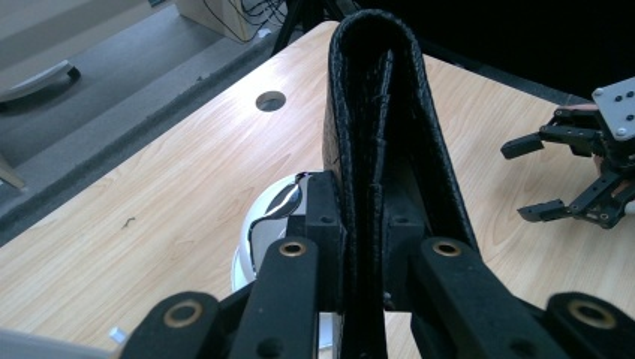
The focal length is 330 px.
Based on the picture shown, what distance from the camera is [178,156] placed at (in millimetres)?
465

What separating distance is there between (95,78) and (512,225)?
1.778 meters

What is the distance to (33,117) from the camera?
4.529 feet

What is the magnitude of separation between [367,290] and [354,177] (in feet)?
0.098

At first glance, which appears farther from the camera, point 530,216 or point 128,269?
point 128,269

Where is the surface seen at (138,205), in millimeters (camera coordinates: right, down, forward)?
(-232, 35, 421)

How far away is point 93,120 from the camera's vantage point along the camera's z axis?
134.4cm

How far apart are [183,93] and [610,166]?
1.447 meters

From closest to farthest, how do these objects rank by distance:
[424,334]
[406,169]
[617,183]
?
[424,334], [406,169], [617,183]

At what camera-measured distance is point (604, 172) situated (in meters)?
0.297

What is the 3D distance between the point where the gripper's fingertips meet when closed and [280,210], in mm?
163

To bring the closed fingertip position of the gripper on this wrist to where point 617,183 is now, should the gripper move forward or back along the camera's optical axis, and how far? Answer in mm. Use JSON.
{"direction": "forward", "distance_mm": 177}

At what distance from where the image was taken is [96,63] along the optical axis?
1.575 meters

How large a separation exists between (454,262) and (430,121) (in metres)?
0.040

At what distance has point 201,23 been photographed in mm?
1705

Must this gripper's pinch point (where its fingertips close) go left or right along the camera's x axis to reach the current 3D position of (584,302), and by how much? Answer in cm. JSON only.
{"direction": "right", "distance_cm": 3.7}

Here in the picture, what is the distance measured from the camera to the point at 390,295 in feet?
0.269

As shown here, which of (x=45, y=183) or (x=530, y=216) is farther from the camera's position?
(x=45, y=183)

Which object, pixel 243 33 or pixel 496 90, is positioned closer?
pixel 496 90

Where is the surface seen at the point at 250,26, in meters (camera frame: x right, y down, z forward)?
(-0.322, -0.755, 1.593)

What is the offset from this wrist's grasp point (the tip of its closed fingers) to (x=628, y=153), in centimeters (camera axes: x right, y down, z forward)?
(25.9, -2.9, 16.6)

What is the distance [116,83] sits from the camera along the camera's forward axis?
1.478 meters

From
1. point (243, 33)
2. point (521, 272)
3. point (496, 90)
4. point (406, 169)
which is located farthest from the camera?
point (243, 33)

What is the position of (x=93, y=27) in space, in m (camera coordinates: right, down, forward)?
(-0.772, -0.526, 1.115)

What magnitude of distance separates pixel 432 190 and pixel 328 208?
3.1 cm

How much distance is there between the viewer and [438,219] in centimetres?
9.2

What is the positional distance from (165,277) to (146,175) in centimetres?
15.8
